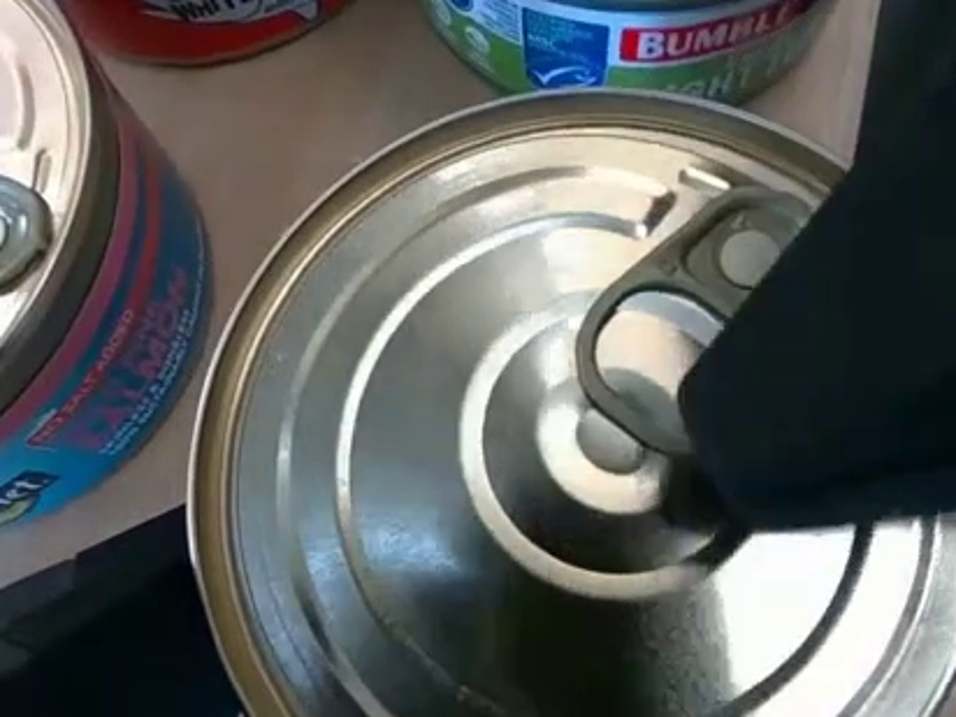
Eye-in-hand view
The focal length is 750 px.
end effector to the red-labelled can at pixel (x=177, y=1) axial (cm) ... 4
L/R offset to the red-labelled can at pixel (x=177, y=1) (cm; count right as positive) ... -7
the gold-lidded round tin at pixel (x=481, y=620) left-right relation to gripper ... left
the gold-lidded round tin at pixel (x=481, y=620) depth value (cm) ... 8
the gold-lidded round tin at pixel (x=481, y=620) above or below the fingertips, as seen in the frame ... below
